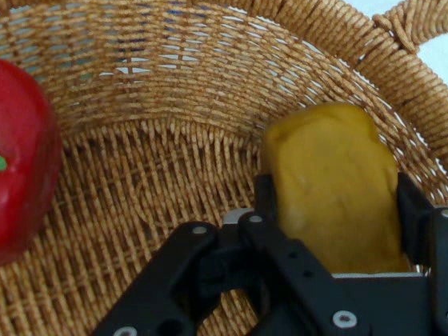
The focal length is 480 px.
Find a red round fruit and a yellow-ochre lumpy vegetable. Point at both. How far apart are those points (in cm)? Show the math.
Red round fruit: pixel (21, 177), depth ≈ 15.7 cm
Yellow-ochre lumpy vegetable: pixel (337, 184), depth ≈ 17.5 cm
Offset in the image plane ≈ 10.5 cm
Depth offset = 17.5 - 15.7 = 1.8 cm
Total distance = √(offset in the image plane² + depth offset²) = √(10.5² + 1.8²) = 10.7 cm
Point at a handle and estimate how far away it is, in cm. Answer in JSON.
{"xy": [445, 12], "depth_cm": 17.5}
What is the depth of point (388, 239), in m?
0.17
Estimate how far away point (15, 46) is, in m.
0.20
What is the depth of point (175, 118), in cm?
23.5
